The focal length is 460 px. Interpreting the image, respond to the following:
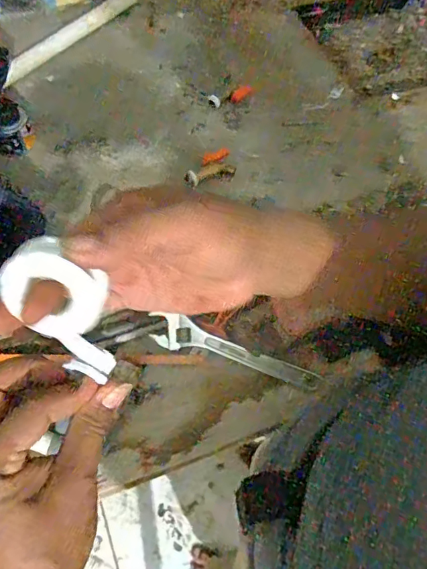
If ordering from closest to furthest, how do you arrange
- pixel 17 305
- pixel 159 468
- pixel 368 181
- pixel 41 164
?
pixel 17 305
pixel 159 468
pixel 41 164
pixel 368 181

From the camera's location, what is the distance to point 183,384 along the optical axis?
2.113ft

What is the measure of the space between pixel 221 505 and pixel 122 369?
2.628ft

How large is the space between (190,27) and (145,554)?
1242mm

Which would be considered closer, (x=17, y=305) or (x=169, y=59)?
(x=17, y=305)

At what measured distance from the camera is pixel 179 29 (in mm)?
921

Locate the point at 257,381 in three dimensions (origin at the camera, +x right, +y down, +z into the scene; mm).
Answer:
(58, 131, 653)

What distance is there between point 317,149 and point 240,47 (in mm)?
338

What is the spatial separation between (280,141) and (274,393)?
0.43 meters

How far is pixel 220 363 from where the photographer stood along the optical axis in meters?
0.65

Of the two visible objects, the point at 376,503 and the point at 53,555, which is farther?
the point at 376,503

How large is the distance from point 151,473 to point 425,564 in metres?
0.37

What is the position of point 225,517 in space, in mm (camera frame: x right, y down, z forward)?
(27, 587, 1238)

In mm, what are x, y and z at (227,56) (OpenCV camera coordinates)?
(30, -484, 951)

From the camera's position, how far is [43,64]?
80.5cm

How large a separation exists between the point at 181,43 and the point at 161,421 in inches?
28.33

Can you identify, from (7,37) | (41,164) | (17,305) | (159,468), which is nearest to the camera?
(17,305)

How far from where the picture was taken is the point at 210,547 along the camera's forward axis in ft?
4.01

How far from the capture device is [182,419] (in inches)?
25.04

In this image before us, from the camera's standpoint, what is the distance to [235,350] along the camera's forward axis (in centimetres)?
65.4

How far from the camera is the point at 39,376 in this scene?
293mm

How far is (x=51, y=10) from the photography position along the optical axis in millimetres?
892

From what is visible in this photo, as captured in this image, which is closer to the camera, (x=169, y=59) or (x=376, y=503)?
(x=376, y=503)
